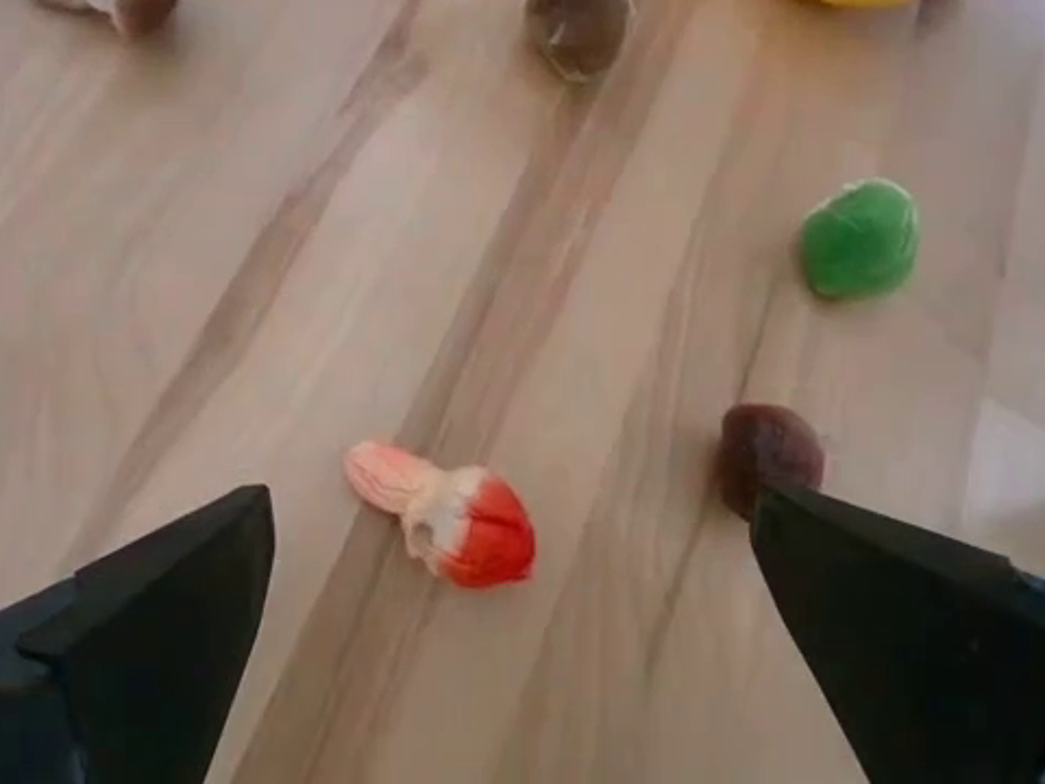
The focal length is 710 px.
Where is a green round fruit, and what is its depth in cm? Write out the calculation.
Position in the image: (861, 227)
Edges: (859, 181), (859, 297)
Apparent size = 297 − 181 = 116 px
Actual size ≈ 2.9 cm
Distance = focal length × actual size ÷ apparent size = 710 × 2.9 ÷ 116 = 17.8 cm
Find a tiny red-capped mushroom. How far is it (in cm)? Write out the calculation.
Position in the image: (464, 519)
Edges: (368, 502), (534, 541)
Apparent size = √((534 − 368)² + (541 − 502)²) = 171 px
Actual size ≈ 3.5 cm
Distance = focal length × actual size ÷ apparent size = 710 × 3.5 ÷ 171 = 14.5 cm
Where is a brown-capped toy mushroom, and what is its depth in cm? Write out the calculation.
Position in the image: (580, 42)
Edges: (532, 41), (623, 41)
Apparent size = 623 − 532 = 91 px
Actual size ≈ 2.4 cm
Distance = focal length × actual size ÷ apparent size = 710 × 2.4 ÷ 91 = 18.7 cm
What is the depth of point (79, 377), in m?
0.142
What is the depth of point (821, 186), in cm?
20.1
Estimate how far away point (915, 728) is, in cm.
7.4
